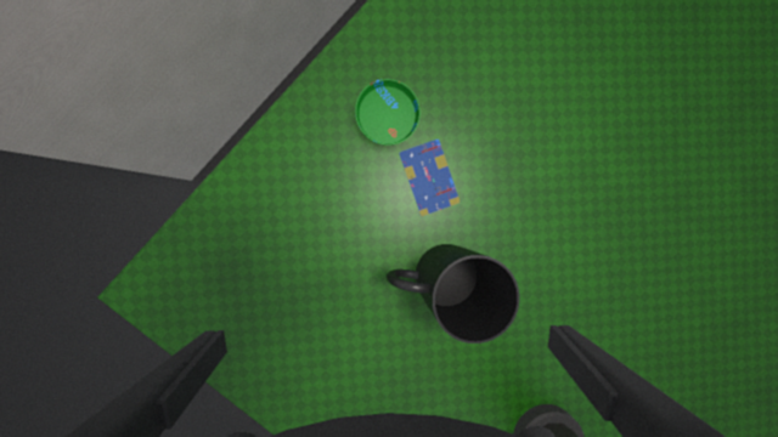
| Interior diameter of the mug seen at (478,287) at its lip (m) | 0.080 |
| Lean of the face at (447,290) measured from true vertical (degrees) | 90 |
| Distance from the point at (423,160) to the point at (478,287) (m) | 0.173 |
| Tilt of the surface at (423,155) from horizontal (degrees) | 0 |
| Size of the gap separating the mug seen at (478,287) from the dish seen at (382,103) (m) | 0.135 |
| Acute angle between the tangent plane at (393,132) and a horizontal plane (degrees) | 0 |
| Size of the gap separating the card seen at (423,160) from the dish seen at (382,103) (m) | 0.012 |
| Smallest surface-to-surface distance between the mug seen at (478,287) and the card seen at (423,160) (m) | 0.042 |
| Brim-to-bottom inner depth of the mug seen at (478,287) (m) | 0.105 |
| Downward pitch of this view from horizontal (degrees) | 85 |
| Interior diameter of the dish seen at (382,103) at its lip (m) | 0.076 |
